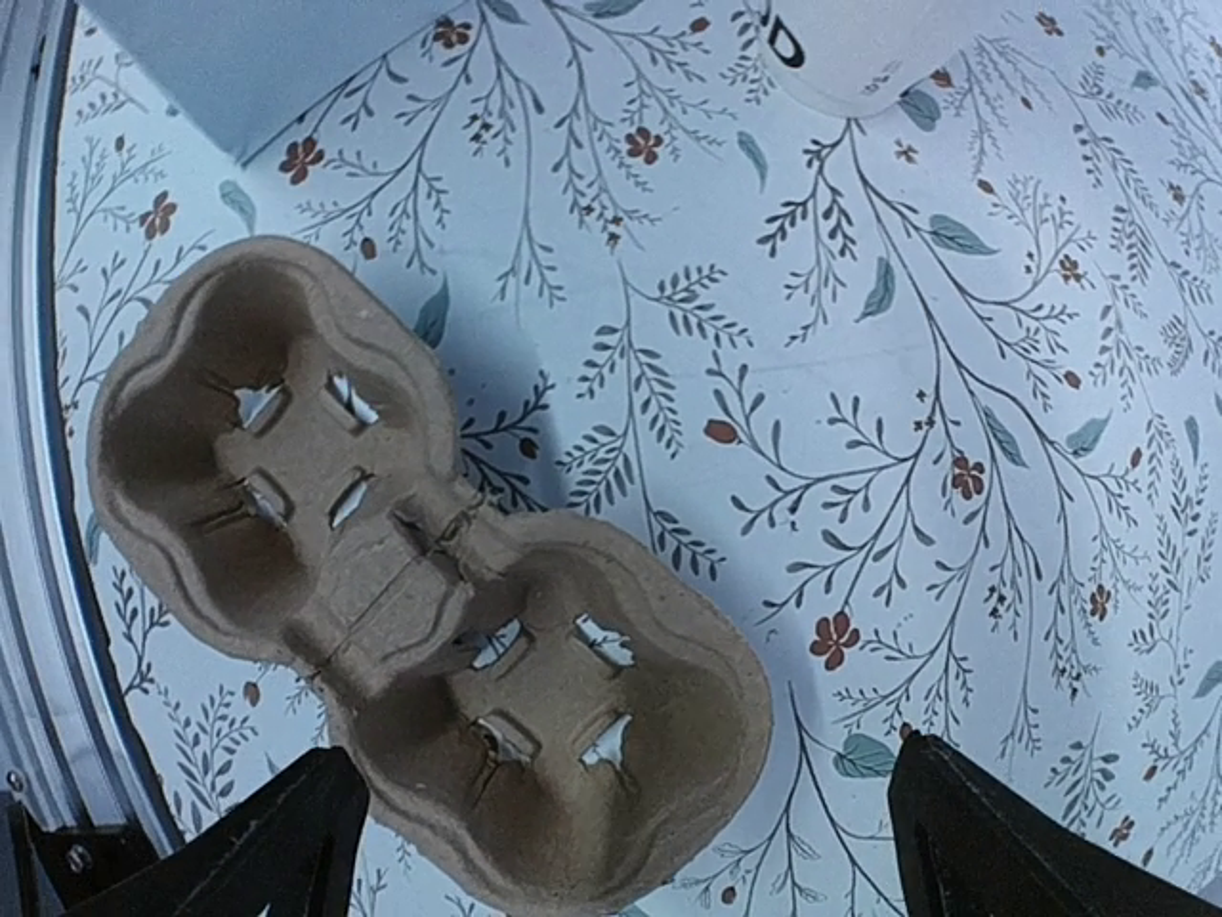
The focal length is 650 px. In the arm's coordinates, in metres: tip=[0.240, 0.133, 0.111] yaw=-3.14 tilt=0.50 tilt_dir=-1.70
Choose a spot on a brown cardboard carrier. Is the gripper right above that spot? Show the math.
Brown cardboard carrier: at (277, 486)
Spot straight below the gripper: (596, 641)
Gap right in the picture ≈ -0.102 m
Gap up in the picture ≈ 0.049 m
Picture right, in the arm's axes = (cos(yaw), sin(yaw)) = (cos(-3.14), sin(-3.14)) = (-1.000, -0.002)
Picture up, in the arm's axes = (-sin(yaw), cos(yaw)) = (0.002, -1.000)
Move = gap right · picture right + gap up · picture up = -0.102 · (-1.000, -0.002) + 0.049 · (0.002, -1.000) = (0.102, -0.049) m
Target = tip + move = (0.240, 0.133) + (0.102, -0.049) = (0.342, 0.084) m
Length of the move = √(0.102² + (-0.049)²) = 0.113 m
Lined up (within 0.02 m)? 0.113 ≥ 0.02, so no
